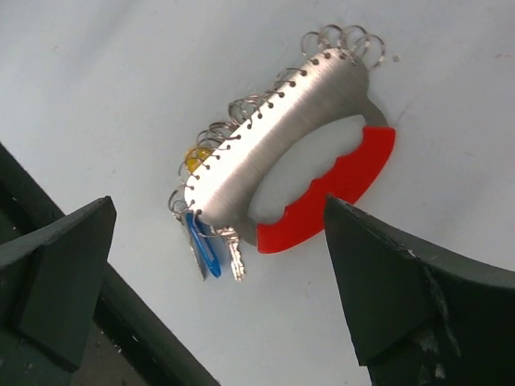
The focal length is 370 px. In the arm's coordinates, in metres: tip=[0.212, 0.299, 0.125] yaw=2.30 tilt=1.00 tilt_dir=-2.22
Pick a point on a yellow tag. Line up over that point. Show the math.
Yellow tag: pixel (195, 157)
Going straight down, the gripper lands at: (265, 202)
Offset right in the image: about -0.049 m
Offset up in the image: about 0.032 m
Image right, in the arm's axes = (cos(yaw), sin(yaw)) = (cos(2.30), sin(2.30)) = (-0.666, 0.746)
Image up, in the arm's axes = (-sin(yaw), cos(yaw)) = (-0.746, -0.666)
Move = offset right * image right + offset up * image up = -0.049 * (-0.666, 0.746) + 0.032 * (-0.746, -0.666) = (0.009, -0.058) m
New position = tip + move = (0.212, 0.299) + (0.009, -0.058) = (0.221, 0.241) m
Length of the move = sqrt(0.009^2 + (-0.058)^2) = 0.059 m
Lined up already (within 0.02 m)? 0.059 >= 0.02, so no
